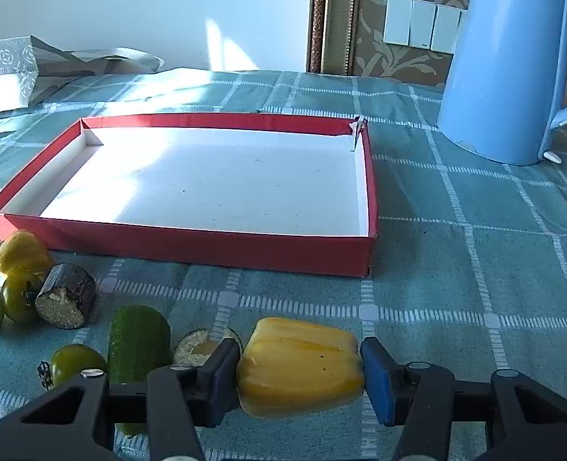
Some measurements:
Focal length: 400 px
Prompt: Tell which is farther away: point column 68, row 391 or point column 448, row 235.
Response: Point column 448, row 235.

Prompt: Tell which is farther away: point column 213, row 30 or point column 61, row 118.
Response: Point column 213, row 30.

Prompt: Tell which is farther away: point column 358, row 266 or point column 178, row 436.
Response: Point column 358, row 266.

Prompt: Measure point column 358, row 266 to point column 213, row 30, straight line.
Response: ~67.9 centimeters.

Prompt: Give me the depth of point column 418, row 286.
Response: ~27.0 centimeters.

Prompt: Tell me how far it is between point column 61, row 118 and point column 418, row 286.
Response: ~50.7 centimeters.

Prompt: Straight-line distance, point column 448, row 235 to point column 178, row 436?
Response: ~29.5 centimeters.

